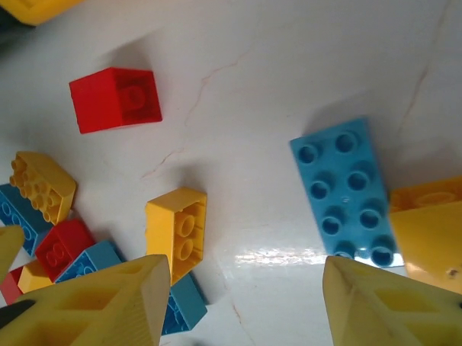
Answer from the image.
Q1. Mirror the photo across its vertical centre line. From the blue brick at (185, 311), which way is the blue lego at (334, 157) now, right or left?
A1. Left

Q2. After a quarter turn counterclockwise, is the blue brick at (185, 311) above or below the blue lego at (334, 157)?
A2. Below

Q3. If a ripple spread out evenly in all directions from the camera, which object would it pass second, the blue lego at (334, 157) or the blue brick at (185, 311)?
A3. The blue brick

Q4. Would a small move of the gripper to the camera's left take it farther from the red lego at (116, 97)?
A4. No

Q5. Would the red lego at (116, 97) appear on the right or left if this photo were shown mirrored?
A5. Right

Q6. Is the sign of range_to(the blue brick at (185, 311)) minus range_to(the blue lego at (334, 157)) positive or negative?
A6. Positive

